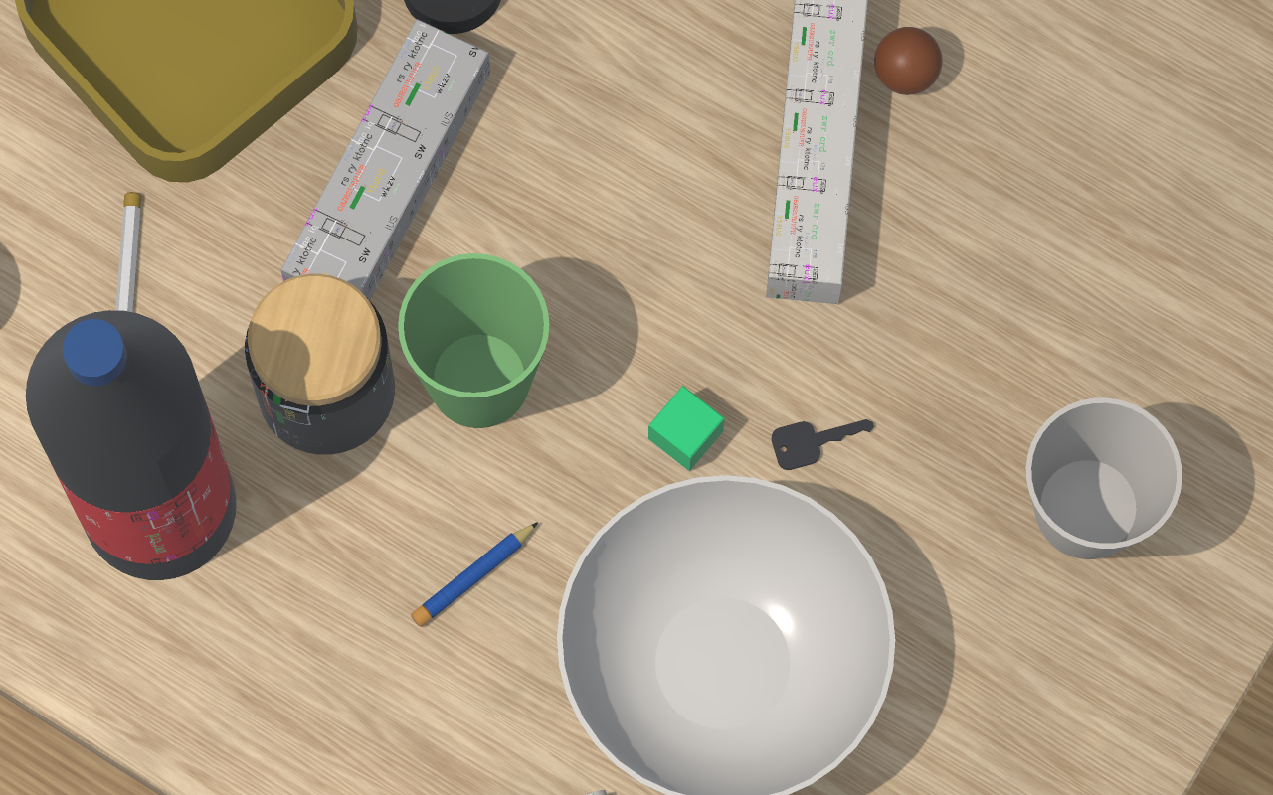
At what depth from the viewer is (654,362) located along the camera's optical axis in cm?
231.6

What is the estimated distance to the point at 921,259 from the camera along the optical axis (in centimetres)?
233.5

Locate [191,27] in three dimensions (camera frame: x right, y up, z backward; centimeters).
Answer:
(-26.2, 21.8, -236.7)

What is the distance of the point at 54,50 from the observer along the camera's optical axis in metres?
2.326

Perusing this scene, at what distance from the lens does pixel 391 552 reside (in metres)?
2.284

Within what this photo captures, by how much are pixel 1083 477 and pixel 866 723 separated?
21.3cm

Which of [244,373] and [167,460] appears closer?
[167,460]

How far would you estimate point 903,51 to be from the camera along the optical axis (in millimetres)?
2328

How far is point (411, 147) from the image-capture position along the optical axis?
2312mm

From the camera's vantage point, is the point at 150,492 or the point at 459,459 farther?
the point at 459,459

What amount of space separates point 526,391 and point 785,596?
186mm

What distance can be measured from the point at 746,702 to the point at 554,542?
0.143 metres

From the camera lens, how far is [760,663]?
7.427ft

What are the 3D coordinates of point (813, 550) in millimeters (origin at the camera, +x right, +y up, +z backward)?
(99, -85, -2251)

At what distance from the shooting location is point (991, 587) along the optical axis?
228.1cm

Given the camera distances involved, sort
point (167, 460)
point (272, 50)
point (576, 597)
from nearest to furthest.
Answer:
point (167, 460)
point (576, 597)
point (272, 50)

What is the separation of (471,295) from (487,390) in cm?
6.8
